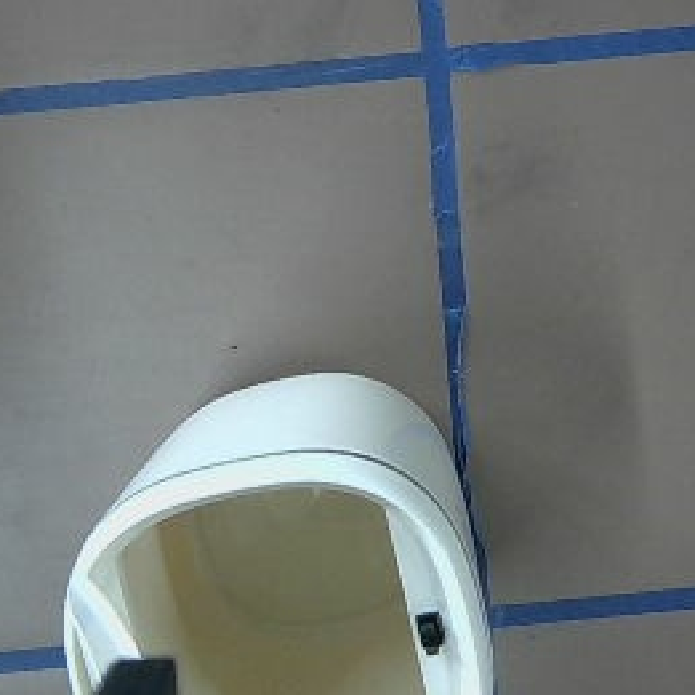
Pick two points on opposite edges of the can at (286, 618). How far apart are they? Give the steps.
True span ≈ 13.1 cm
Edge pixels: (64, 660), (480, 583)
Apparent span = √((480 - 64)² + (660 - 583)²) = 423 px
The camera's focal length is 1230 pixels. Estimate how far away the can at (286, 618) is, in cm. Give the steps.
Distance = focal length × true span / apparent span = 1230 × 13.1 / 423 = 38.1 cm
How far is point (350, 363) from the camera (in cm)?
51.2
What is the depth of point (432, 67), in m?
0.49
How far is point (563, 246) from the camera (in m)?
0.51
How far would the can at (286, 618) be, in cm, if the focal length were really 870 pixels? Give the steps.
Distance = focal length × true span / apparent span = 870 × 13.1 / 423 = 26.9 cm
